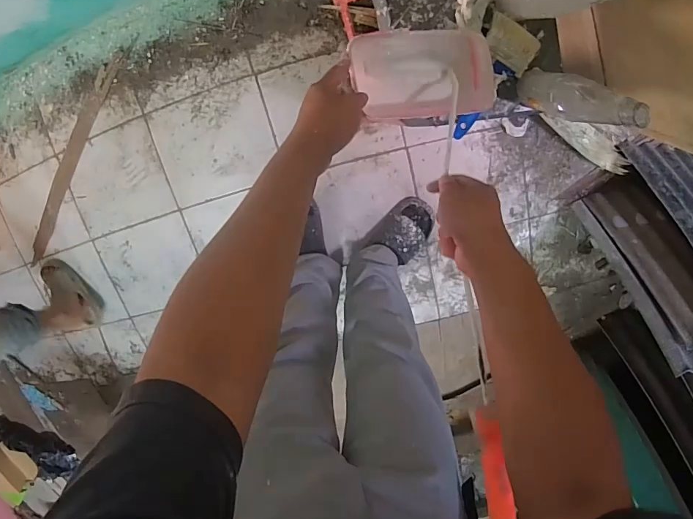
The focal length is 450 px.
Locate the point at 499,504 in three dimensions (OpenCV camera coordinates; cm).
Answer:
(14.5, 22.8, 36.0)

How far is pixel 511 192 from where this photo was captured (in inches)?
45.44

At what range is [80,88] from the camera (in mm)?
974

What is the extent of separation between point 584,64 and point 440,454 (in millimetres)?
812

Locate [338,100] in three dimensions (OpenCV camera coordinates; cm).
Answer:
(-0.8, -15.9, 43.2)

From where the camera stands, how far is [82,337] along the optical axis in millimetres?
1270

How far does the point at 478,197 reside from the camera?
45.0 cm

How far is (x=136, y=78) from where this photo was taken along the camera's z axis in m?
0.976

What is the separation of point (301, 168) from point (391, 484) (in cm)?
42.2

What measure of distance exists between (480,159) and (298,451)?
84.3 cm

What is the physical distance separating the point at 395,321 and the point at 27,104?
1.137m

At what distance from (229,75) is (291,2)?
9.01 inches

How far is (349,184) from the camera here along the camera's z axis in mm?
1122

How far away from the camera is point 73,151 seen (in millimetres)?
1042

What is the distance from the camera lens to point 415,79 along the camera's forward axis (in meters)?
0.585

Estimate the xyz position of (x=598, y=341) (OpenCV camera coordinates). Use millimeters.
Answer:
(1049, 337, 1642)

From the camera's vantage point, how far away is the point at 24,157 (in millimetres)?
1029

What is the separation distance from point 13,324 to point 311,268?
2.744 ft
